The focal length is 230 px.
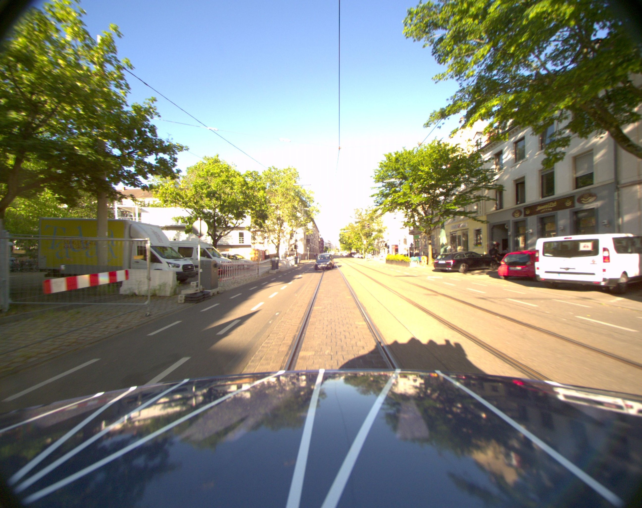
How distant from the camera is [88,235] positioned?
1107 cm

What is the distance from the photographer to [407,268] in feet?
76.4

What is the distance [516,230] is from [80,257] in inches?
1093

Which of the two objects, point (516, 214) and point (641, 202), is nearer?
point (641, 202)

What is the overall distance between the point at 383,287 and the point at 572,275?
6.43m

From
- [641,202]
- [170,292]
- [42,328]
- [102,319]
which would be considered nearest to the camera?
[42,328]

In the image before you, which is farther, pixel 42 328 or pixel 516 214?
pixel 516 214

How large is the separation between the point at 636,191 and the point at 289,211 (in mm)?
44560

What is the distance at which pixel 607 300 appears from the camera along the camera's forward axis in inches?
287

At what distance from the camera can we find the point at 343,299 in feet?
27.7

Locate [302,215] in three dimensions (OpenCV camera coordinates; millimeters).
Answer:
(-5074, -10498, 57909)

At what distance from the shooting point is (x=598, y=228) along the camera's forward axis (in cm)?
1204

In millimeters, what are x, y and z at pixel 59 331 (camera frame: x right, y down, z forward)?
(-6235, 1765, 5358)

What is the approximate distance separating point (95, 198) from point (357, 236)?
66.5m

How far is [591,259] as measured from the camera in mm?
7570

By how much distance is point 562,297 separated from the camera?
8.04 m

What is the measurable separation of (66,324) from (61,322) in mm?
380

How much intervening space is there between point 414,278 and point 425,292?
572cm

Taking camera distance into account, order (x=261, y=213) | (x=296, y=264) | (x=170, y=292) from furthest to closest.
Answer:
(x=296, y=264)
(x=261, y=213)
(x=170, y=292)

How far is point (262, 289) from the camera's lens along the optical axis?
36.8 ft

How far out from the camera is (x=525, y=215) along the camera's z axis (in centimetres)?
1648

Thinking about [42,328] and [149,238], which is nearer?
[42,328]

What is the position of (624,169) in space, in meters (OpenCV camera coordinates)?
(14.66, -4.20, 10.94)
